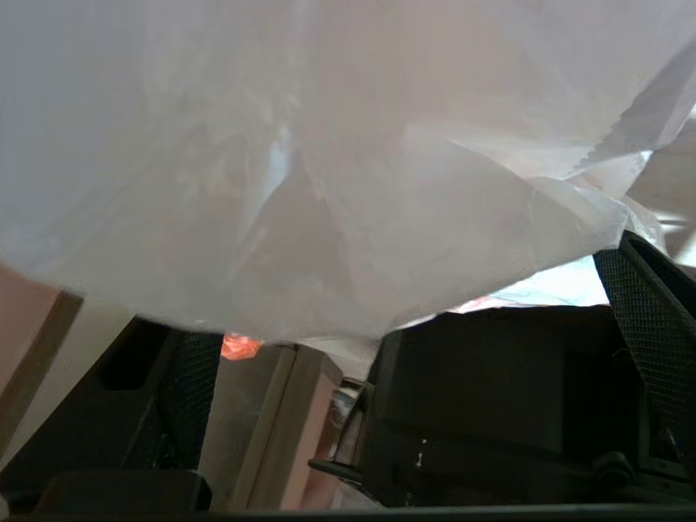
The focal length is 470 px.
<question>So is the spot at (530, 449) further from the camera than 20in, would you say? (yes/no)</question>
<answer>No.</answer>
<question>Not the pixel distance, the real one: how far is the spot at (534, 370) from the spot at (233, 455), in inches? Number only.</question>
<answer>33.8</answer>
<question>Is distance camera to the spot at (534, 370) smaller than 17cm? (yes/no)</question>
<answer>No.</answer>
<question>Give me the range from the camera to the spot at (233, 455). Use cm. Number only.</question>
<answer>105.9</answer>
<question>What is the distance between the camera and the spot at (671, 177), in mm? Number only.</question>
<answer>312</answer>
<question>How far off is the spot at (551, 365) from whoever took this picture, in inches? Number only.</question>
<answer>15.2</answer>
